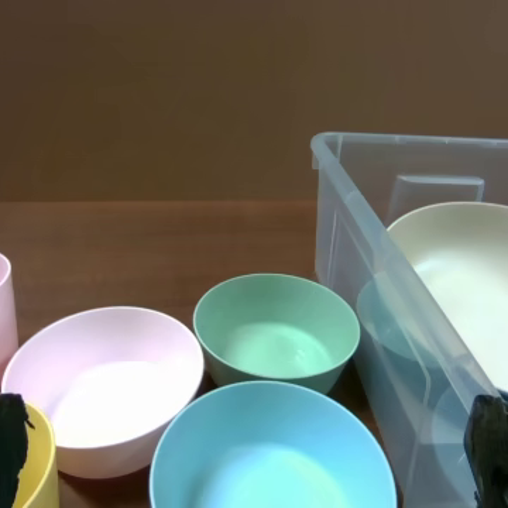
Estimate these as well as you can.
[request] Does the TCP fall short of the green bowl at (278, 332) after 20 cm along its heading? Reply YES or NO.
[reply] YES
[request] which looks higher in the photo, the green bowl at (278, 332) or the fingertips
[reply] the green bowl at (278, 332)
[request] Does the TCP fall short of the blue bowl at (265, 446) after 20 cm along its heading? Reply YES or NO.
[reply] NO
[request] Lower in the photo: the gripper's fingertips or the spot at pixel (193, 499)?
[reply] the spot at pixel (193, 499)
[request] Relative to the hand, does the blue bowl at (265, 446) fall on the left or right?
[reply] right
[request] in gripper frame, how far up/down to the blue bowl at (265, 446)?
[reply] down 15.5 cm
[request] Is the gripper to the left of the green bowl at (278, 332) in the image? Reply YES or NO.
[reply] YES
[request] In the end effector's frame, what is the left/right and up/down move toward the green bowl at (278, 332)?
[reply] right 2.4 cm and down 15.4 cm
